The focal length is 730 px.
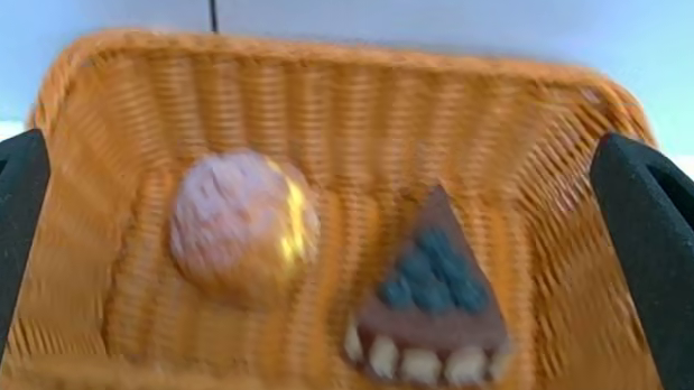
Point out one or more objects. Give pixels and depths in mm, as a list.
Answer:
- basket (317, 105): 399 mm
- bun (240, 225): 337 mm
- slice (432, 303): 329 mm

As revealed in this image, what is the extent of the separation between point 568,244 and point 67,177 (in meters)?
0.257

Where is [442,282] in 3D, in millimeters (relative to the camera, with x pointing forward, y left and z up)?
(337, -42, -40)

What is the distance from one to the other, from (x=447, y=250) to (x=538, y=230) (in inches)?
3.35

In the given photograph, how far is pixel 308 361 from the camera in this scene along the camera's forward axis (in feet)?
1.195

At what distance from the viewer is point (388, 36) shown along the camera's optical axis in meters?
0.396

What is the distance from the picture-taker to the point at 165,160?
0.423 metres

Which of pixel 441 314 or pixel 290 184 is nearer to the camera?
pixel 441 314

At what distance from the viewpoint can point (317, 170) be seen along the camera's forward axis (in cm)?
42.5

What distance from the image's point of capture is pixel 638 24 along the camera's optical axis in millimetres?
395

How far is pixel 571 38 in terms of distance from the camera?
402mm

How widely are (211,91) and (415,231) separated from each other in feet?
0.445

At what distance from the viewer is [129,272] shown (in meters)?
0.381

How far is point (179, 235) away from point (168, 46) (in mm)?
104

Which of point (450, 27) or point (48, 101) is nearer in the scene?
point (48, 101)

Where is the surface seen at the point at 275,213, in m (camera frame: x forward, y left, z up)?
(0.346, 0.035, -0.009)

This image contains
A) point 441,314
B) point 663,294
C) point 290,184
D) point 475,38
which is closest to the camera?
point 663,294

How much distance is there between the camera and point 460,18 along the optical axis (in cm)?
38.7
